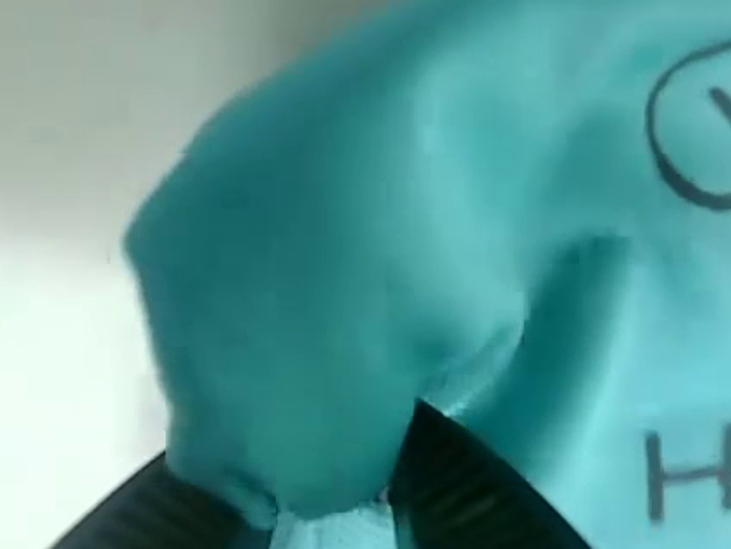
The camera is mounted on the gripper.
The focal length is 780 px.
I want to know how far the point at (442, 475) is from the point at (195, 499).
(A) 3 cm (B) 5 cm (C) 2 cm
A
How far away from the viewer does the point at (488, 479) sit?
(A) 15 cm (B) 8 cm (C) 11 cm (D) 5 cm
C
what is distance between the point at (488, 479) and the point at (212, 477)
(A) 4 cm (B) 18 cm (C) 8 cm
A
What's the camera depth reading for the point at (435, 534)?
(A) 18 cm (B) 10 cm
B
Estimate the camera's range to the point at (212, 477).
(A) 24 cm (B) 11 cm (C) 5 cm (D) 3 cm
B
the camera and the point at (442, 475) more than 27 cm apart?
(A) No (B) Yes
A
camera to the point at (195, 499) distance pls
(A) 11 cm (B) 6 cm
A
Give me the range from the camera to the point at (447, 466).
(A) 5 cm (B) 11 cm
B
